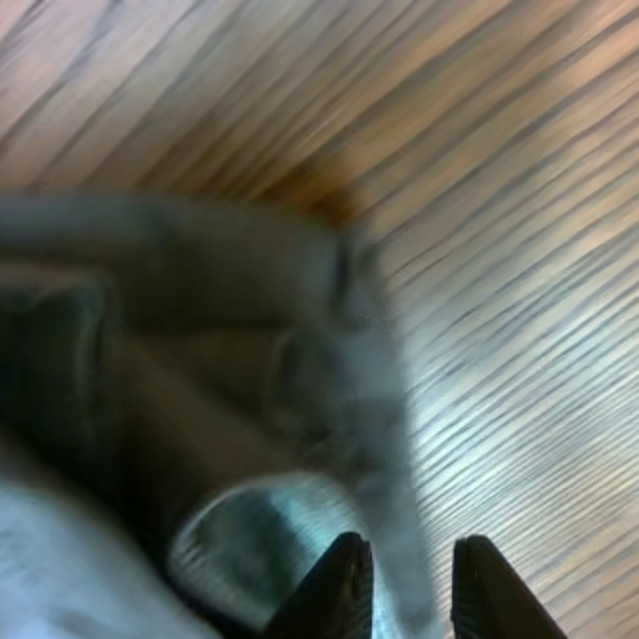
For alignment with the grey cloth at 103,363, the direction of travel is left.
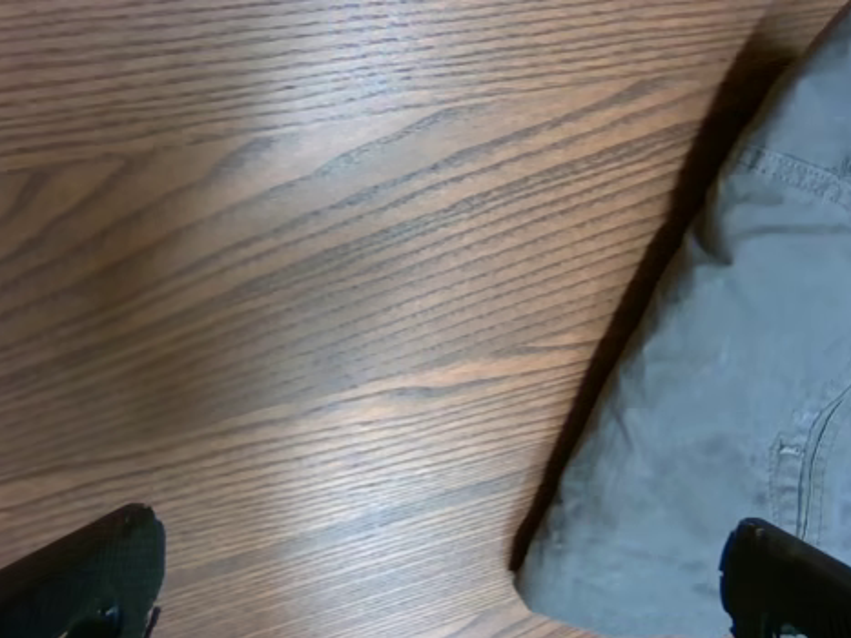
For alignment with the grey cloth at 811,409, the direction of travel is right.
